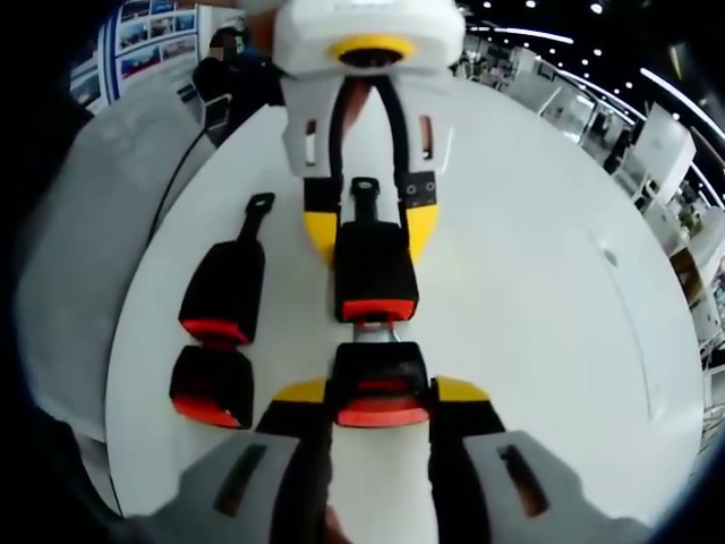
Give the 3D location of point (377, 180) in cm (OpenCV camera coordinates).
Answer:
(0.7, -9.8, 23.4)

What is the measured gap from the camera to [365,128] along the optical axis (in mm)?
336

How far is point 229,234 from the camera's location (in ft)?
0.625

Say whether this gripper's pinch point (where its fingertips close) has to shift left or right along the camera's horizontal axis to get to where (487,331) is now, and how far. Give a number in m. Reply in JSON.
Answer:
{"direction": "right", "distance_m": 0.079}

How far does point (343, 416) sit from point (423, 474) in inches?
2.47

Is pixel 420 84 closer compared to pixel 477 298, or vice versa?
pixel 420 84

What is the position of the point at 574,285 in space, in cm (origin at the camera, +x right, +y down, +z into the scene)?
(21.6, 1.0, 18.6)

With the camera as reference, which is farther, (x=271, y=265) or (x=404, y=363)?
(x=271, y=265)

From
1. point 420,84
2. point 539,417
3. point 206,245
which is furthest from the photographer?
point 206,245

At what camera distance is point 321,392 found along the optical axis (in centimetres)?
9.1

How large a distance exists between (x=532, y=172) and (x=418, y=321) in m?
0.363

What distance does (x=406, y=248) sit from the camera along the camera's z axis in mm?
155

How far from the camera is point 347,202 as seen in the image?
0.723 ft

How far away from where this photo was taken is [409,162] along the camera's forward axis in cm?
12.5

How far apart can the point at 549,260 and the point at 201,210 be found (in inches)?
15.00

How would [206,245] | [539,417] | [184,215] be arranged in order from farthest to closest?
[184,215] → [206,245] → [539,417]

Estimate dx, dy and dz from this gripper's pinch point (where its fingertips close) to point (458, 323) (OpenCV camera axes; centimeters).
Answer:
(5.6, -2.8, 3.2)

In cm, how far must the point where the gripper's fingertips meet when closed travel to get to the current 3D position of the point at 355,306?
4.7

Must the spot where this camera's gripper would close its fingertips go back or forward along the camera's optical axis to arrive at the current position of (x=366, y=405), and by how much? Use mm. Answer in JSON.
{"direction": "back", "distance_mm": 23}

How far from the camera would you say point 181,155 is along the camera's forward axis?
23.9 centimetres

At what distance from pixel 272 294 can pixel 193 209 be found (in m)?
0.167

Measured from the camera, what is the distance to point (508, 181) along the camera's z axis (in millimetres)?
280

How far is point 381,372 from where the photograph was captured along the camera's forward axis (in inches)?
4.39

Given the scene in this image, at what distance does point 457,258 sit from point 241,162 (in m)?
0.293

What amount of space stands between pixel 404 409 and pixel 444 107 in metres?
0.160

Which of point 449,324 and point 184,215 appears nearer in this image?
point 449,324

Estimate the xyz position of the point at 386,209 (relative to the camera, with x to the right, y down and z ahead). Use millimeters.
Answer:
(14, -62, 218)
